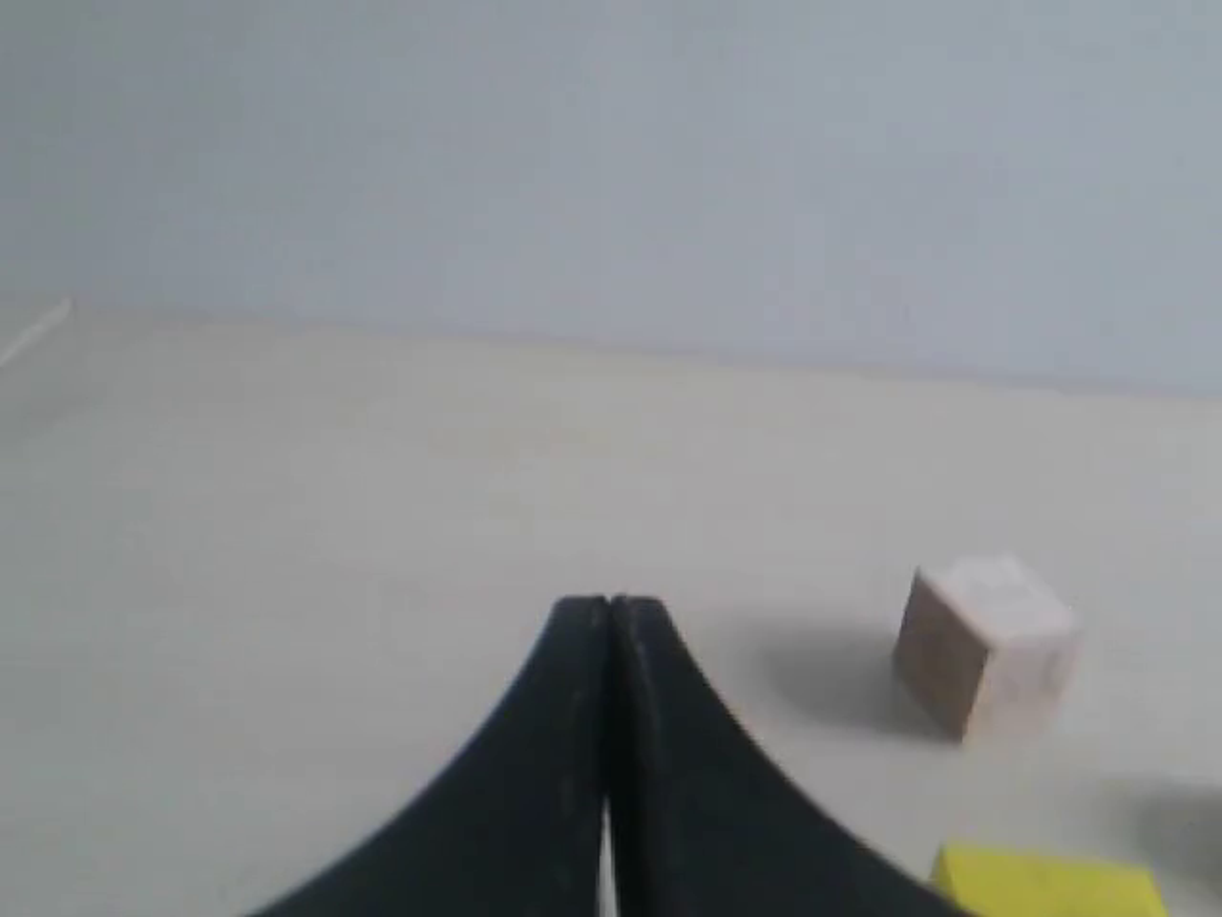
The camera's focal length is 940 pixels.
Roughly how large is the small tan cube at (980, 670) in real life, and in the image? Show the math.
Real size ≈ 8.2 cm
Edge pixels: (963, 738), (1011, 558)
Apparent size = sqrt((1011 - 963)^2 + (738 - 558)^2) = 186 px
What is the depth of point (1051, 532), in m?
0.54
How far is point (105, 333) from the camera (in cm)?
65.0
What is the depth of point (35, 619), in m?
0.41
